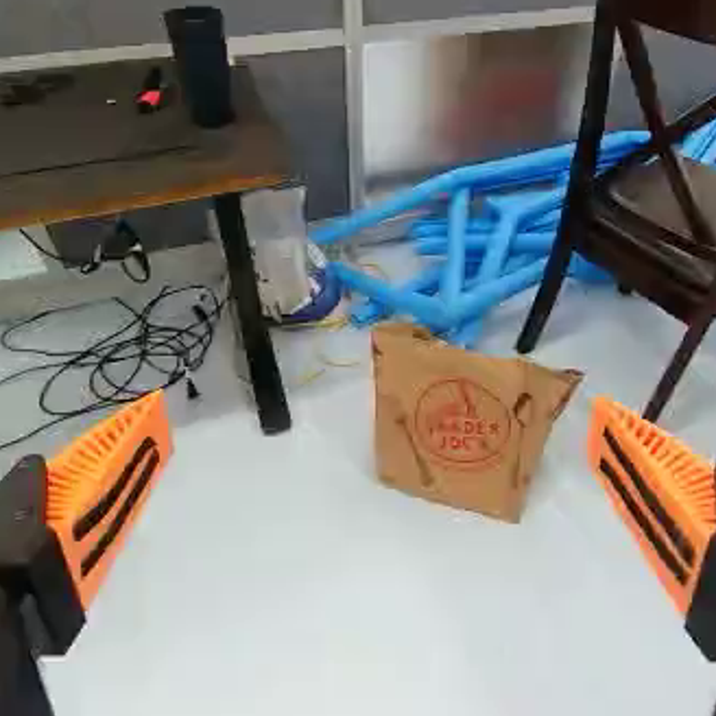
the brown paper bag - width:
32.4 cm
the brown paper bag camera depth:
99.6 cm
sensor-to-black cup distance:
80.5 cm
the black cup–the brown paper bag distance:
77.5 cm
